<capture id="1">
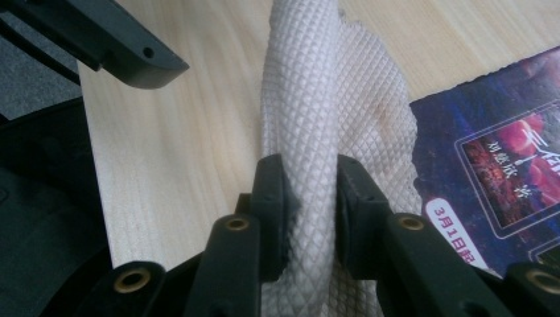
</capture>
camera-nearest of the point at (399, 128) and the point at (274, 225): the point at (274, 225)
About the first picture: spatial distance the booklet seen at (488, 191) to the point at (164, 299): 12.2 centimeters
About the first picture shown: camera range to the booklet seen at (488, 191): 11.4 centimeters
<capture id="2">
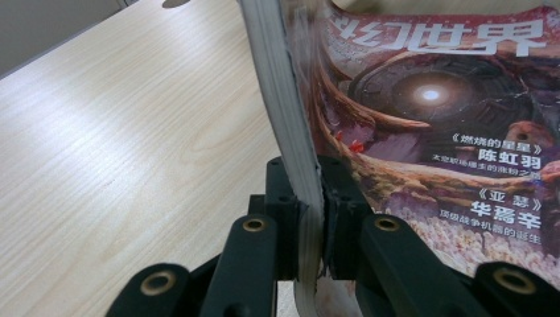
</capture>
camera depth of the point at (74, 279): 16.2 centimeters
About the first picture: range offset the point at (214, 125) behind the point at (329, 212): 5.6 centimeters
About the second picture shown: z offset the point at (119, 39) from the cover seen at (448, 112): 19.1 centimeters
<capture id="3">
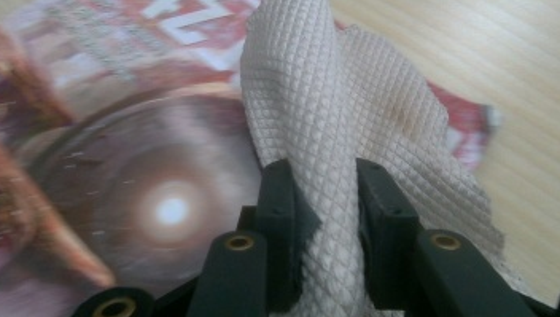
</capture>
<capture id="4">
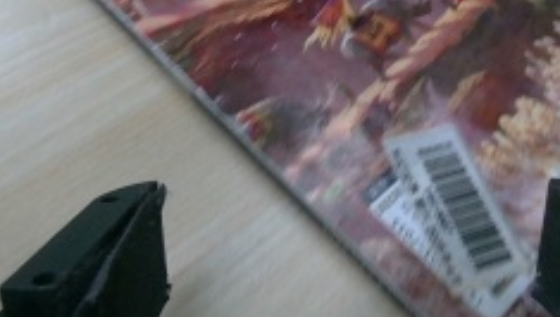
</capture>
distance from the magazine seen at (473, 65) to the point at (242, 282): 8.4 centimeters
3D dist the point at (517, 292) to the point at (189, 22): 11.0 centimeters
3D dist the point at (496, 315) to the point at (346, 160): 4.9 centimeters
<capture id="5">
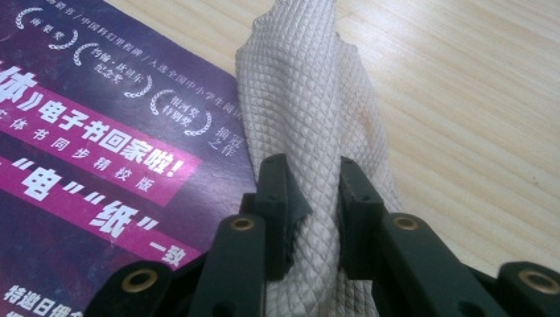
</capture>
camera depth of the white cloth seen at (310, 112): 8.4 centimeters
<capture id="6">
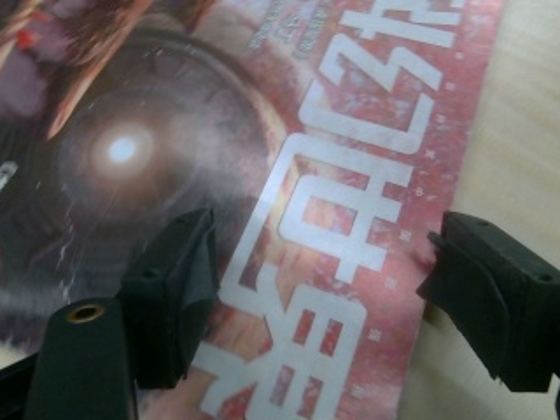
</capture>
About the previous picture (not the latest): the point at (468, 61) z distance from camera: 16.8 centimeters
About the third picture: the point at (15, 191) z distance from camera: 11.7 centimeters
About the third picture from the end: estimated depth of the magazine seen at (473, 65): 13.8 centimeters
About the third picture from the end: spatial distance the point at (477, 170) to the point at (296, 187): 4.4 centimeters
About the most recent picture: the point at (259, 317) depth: 9.0 centimeters
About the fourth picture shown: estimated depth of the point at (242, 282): 11.5 centimeters
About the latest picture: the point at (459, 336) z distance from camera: 10.1 centimeters
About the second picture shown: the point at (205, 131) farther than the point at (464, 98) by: 4.3 centimeters
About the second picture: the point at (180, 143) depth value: 21.6 centimeters
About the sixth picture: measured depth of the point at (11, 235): 10.9 centimeters
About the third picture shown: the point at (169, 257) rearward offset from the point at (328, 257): 3.4 centimeters
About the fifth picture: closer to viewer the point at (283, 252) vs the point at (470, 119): the point at (283, 252)
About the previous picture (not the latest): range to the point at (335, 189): 8.1 centimeters
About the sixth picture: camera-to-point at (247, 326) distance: 8.9 centimeters
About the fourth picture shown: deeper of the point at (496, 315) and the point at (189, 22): the point at (189, 22)
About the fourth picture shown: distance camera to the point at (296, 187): 12.5 centimeters
